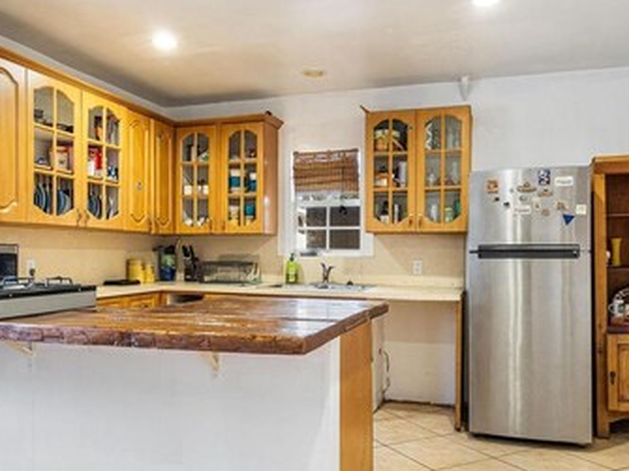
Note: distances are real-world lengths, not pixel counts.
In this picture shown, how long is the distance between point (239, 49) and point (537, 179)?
6.87 feet

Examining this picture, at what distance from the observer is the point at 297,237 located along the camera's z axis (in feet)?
15.7

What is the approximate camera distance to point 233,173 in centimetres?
465

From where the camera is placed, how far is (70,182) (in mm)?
3650

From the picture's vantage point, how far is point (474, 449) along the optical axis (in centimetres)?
338

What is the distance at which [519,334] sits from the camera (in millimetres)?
3532

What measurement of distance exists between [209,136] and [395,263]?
1870mm

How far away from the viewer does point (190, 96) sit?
4.85 m

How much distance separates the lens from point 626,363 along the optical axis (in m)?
3.58

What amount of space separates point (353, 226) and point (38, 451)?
306cm

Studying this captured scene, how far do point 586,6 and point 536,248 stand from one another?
139cm

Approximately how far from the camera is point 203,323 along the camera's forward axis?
5.41 ft

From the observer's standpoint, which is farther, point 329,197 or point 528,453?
point 329,197

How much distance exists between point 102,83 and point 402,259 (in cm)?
278

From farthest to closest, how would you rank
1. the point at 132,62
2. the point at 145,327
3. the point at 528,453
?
the point at 132,62
the point at 528,453
the point at 145,327

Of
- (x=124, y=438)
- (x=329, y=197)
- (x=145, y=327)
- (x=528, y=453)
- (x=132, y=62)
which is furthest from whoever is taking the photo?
(x=329, y=197)

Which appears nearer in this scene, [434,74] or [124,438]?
[124,438]

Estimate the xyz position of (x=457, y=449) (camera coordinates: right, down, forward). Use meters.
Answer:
(0.87, 1.32, 3.37)

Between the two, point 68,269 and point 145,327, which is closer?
point 145,327

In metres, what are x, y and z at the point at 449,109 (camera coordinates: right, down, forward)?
(1.00, -0.93, 4.20)

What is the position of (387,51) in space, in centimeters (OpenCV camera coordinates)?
(48, -121, 375)

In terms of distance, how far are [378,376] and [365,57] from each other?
2346 mm

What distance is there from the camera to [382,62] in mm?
3973
